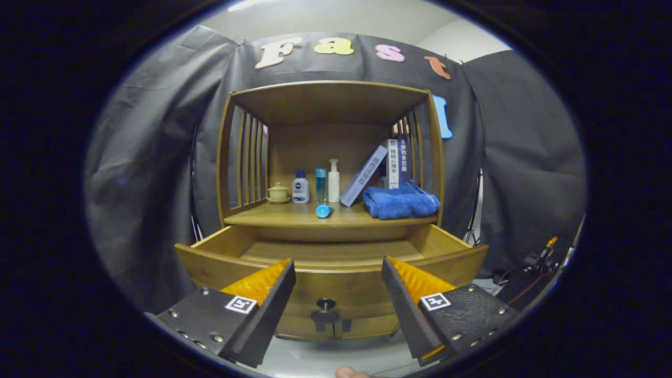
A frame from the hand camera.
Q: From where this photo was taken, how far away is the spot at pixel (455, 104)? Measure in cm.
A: 71.7 centimetres
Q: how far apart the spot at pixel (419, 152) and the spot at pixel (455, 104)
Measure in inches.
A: 28.5 inches
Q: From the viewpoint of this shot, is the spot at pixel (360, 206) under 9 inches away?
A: no
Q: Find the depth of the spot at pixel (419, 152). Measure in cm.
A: 45.7 centimetres
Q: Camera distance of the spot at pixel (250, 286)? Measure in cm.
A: 9.0 centimetres
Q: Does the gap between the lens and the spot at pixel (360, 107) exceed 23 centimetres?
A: yes
